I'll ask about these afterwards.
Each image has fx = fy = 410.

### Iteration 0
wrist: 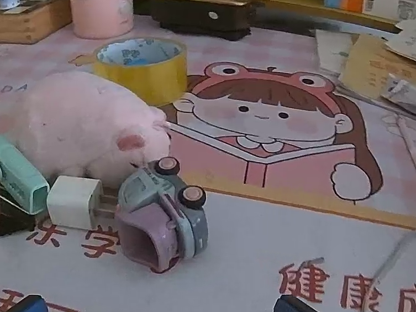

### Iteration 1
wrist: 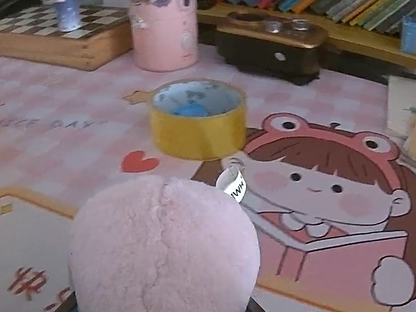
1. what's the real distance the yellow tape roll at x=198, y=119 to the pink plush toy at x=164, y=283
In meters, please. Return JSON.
{"result_m": 0.247}
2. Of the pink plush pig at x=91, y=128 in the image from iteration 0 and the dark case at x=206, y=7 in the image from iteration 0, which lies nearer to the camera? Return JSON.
{"result": "pink plush pig"}
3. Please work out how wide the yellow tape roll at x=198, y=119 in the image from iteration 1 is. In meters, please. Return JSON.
{"result_m": 0.086}
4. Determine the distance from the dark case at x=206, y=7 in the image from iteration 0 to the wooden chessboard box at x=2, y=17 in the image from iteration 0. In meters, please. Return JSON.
{"result_m": 0.282}
